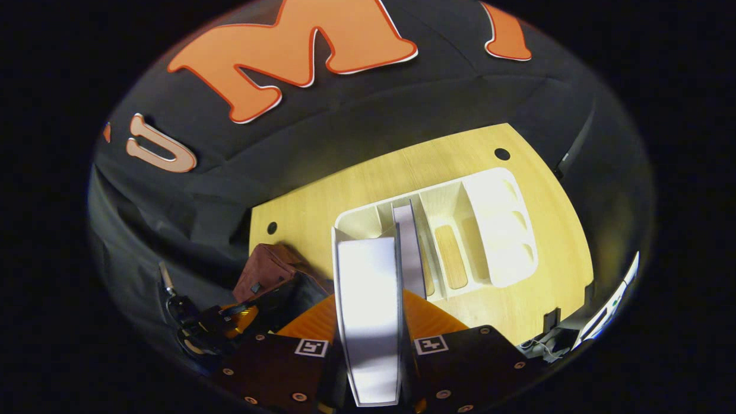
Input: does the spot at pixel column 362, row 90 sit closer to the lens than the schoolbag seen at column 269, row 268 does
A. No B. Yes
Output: B
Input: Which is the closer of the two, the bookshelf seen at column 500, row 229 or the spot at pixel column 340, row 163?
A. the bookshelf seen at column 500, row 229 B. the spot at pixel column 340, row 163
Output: A
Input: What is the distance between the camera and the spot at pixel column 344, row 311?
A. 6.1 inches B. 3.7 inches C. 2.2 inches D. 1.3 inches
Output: B
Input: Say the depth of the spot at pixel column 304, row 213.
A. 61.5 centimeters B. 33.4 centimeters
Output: A
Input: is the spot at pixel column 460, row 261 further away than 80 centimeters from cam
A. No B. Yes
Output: A
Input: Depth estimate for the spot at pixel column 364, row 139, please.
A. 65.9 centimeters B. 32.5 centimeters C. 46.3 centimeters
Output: C
